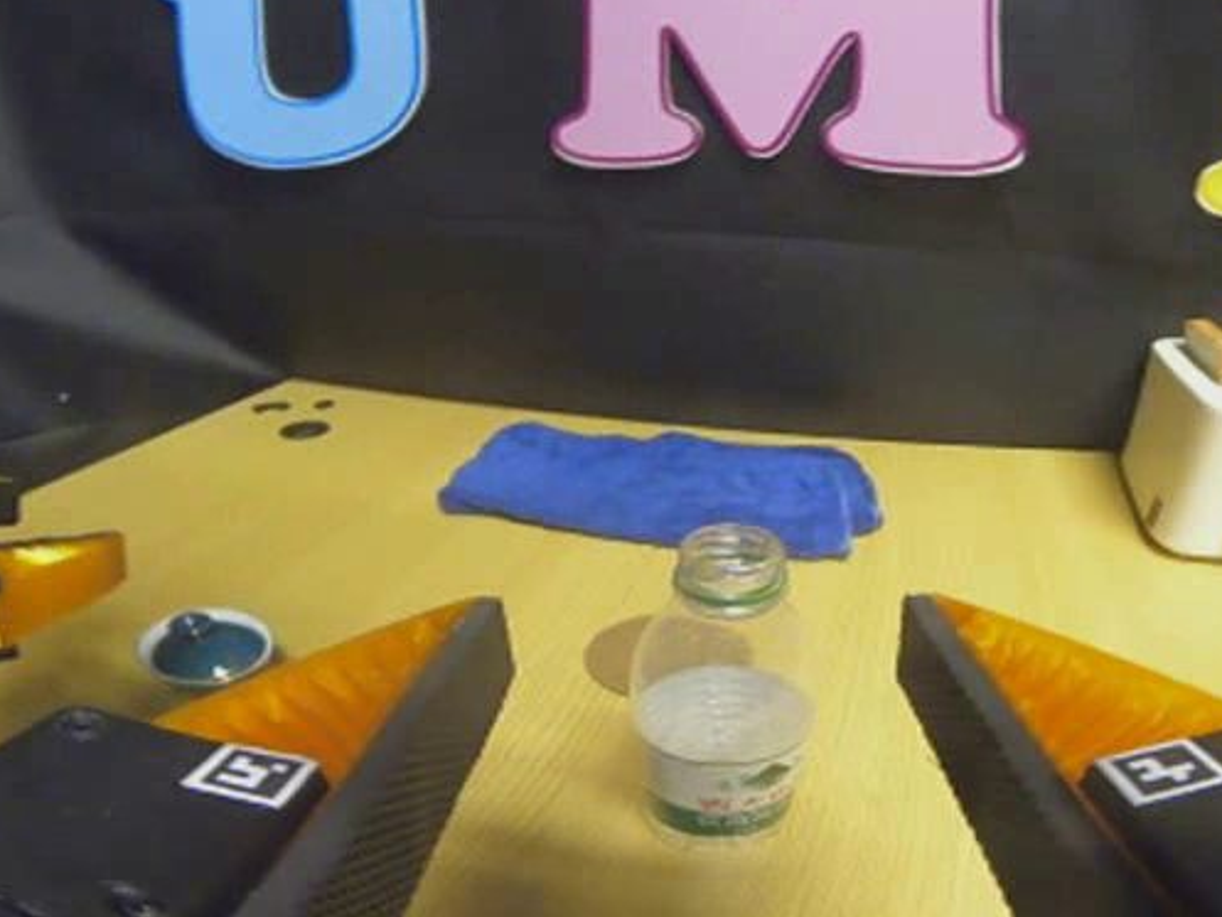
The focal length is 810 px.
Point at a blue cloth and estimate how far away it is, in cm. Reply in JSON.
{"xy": [640, 490], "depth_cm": 66.3}
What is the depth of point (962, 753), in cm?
10.5
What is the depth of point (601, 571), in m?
0.56
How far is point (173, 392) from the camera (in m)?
0.81
